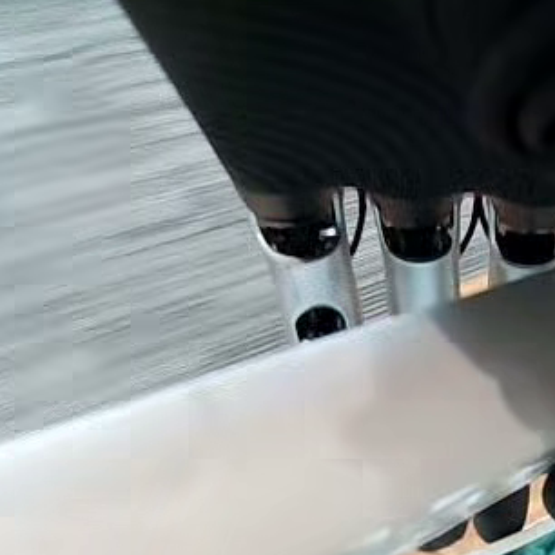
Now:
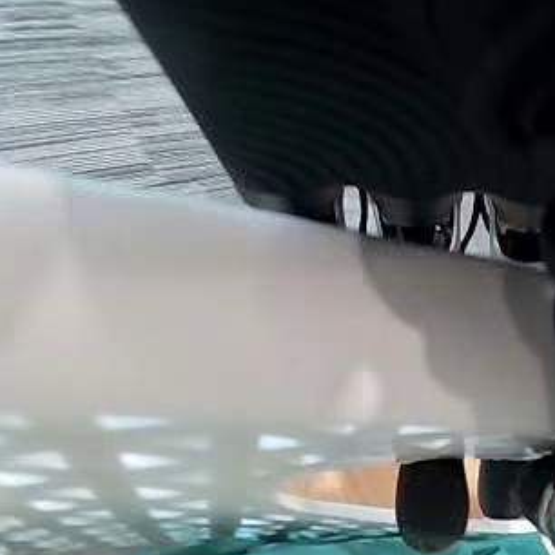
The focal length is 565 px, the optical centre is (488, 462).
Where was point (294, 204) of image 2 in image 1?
on the gripper
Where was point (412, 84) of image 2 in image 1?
on the gripper
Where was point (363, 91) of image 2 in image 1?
on the gripper
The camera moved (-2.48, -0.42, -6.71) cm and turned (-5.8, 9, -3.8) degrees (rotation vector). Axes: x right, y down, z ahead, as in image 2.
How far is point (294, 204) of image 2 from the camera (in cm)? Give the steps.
Match in image 1: it moves with the camera, so can't triangulate
Depth: about 8.3 cm
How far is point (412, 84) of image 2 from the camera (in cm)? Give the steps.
Match in image 1: it moves with the camera, so can't triangulate
Depth: about 5.5 cm
